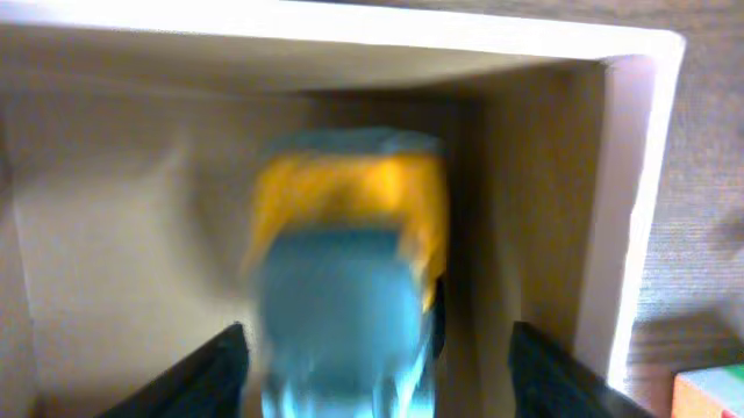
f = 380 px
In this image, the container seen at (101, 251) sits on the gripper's left.
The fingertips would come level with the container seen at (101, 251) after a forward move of 62 millimetres.
